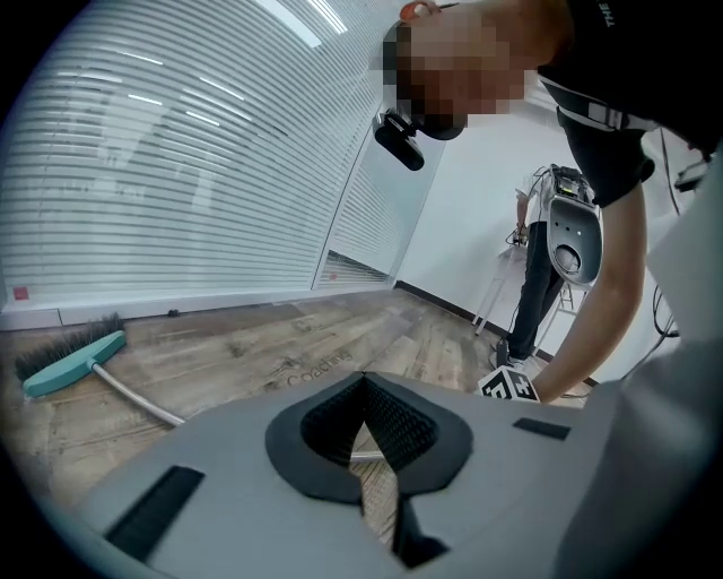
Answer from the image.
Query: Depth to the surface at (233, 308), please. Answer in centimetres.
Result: 46.8 cm
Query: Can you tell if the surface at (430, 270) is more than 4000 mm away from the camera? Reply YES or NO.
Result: NO
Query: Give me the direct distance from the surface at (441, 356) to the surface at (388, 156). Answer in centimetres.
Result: 107.8 cm
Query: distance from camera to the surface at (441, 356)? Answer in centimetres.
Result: 69.2 cm
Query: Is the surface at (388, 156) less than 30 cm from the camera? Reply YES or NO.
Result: NO
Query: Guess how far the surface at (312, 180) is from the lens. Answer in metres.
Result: 0.560 m
